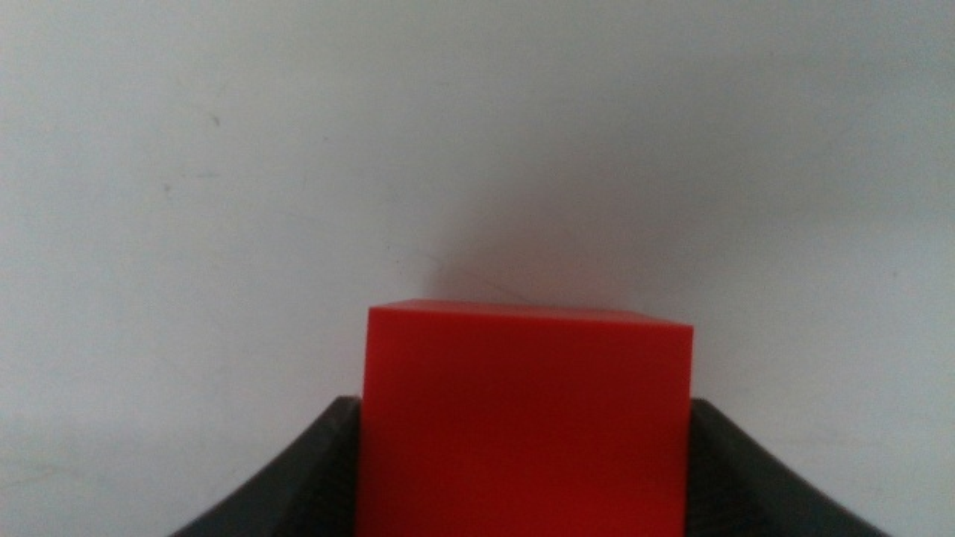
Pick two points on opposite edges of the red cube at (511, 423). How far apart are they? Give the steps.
Actual size ≈ 5.1 cm
Endpoints: (361, 417), (687, 431)
Size in pixels = √((687 - 361)² + (431 - 417)²) = 326 px
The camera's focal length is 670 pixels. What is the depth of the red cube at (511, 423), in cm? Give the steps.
Distance from the camera = focal length × actual size / size in pixels = 670 × 5.1 / 326 = 10.5 cm
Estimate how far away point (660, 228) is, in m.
0.160
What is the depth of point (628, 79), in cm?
15.9
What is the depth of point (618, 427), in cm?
10.5
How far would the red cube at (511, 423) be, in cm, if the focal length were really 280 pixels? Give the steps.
Distance from the camera = focal length × actual size / size in pixels = 280 × 5.1 / 326 = 4.4 cm
